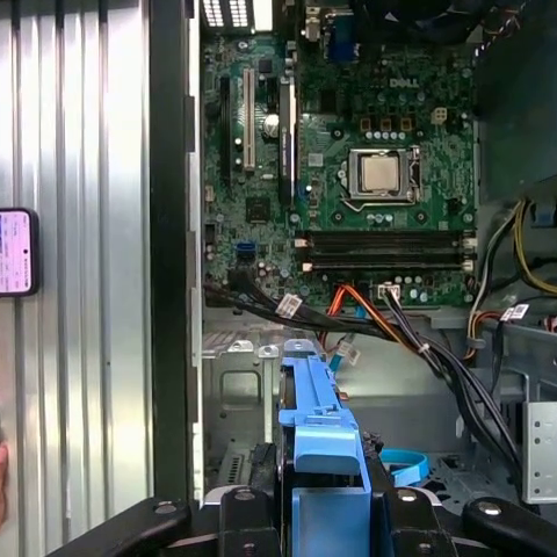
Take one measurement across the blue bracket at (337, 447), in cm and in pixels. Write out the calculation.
Real size ≈ 1.8 cm
Endpoints: (293, 452), (363, 445)
Size in pixels = √((363 − 293)² + (452 − 445)²) = 70 px
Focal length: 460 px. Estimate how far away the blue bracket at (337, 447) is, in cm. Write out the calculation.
Distance from the camera = focal length × real size / size in pixels = 460 × 1.8 / 70 = 11.8 cm
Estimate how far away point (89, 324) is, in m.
0.424
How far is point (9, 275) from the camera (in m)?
0.407
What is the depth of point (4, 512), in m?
0.417
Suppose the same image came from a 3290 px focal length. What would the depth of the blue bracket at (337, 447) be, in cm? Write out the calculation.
Distance from the camera = focal length × real size / size in pixels = 3290 × 1.8 / 70 = 84.6 cm
